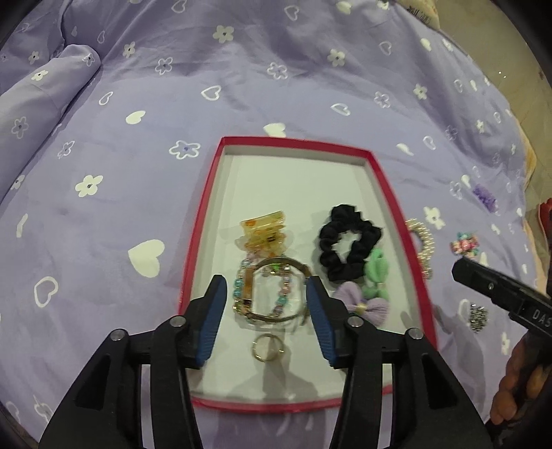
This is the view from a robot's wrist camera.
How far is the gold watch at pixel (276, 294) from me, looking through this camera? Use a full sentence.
From where the picture was taken, the gold watch at pixel (276, 294) is about 6.8 in away.
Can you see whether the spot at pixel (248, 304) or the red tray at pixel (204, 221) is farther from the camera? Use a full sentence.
Seen from the camera, of the spot at pixel (248, 304) and the red tray at pixel (204, 221) the further one is the red tray at pixel (204, 221).
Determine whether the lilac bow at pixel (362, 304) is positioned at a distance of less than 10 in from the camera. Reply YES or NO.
YES
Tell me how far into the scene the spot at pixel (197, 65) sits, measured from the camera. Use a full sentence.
Looking through the camera, the spot at pixel (197, 65) is about 12.4 in away.
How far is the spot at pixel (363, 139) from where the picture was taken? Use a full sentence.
The estimated depth of the spot at pixel (363, 139) from the camera is 12.3 in.
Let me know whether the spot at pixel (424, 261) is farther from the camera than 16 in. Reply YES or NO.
NO
